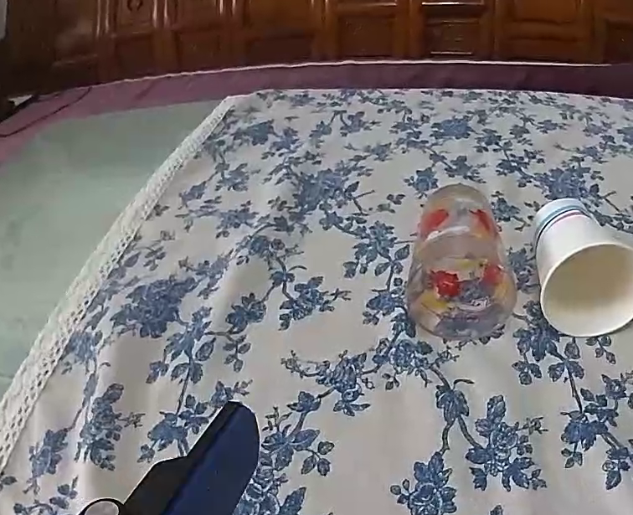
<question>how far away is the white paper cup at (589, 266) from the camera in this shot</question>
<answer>27.3 centimetres</answer>
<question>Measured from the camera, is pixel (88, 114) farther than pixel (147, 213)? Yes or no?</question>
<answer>Yes</answer>
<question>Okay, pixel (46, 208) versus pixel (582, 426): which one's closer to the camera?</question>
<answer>Pixel (582, 426)</answer>
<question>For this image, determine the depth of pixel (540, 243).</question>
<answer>31.3 centimetres</answer>
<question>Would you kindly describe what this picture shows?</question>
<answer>A clear cup-like container with red and yellow decorations and a white paper cup rest on a floral cloth, with part of a dark gripper at the bottom and brown wooden panelling behind.</answer>
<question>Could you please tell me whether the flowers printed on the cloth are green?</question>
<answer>The flowers printed on the cloth are actually blue, on a white background.</answer>
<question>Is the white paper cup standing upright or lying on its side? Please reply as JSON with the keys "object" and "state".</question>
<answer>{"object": "white paper cup", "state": "lying on its side"}</answer>
